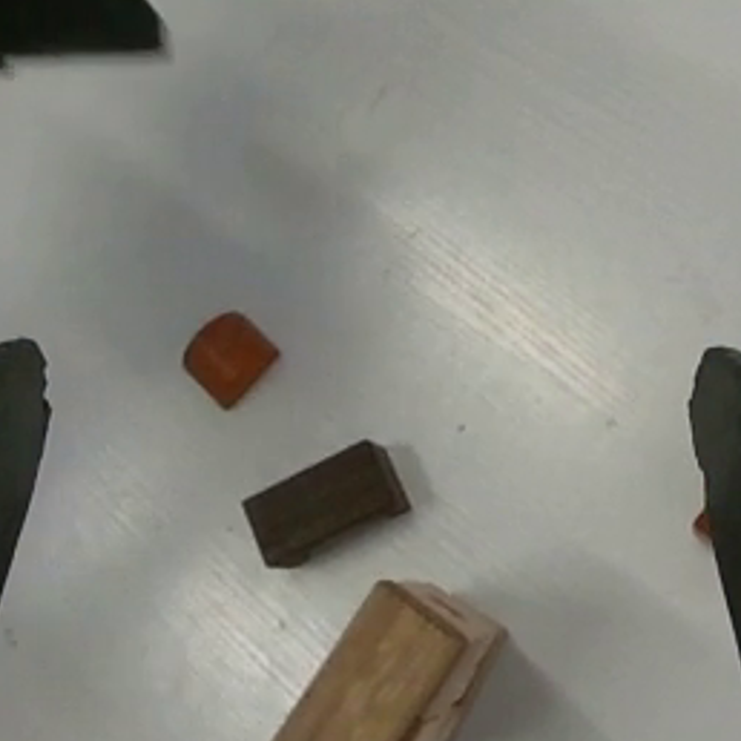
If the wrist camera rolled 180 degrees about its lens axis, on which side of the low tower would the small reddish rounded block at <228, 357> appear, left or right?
right
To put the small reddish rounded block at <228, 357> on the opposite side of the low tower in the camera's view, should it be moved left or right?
right
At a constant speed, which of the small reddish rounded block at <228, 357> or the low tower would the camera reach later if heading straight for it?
the small reddish rounded block
